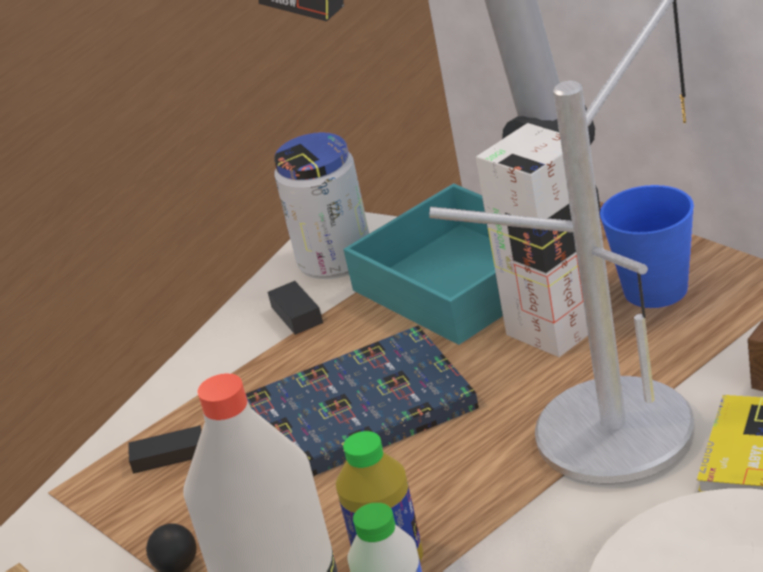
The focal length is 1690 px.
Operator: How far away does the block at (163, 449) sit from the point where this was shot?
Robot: I'd estimate 5.1ft.
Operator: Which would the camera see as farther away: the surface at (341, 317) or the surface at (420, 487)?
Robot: The surface at (341, 317) is further.
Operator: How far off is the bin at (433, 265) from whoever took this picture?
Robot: Somewhere near 5.8ft.
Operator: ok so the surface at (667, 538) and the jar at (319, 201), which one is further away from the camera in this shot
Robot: The farther one is the jar at (319, 201).
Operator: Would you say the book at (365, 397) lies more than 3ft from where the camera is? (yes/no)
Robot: Yes.
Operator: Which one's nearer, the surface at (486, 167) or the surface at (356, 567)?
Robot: The surface at (356, 567), it seems.
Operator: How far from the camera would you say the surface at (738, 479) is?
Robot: 4.6ft or so.
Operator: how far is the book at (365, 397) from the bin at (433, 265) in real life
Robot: Just about 0.8ft.
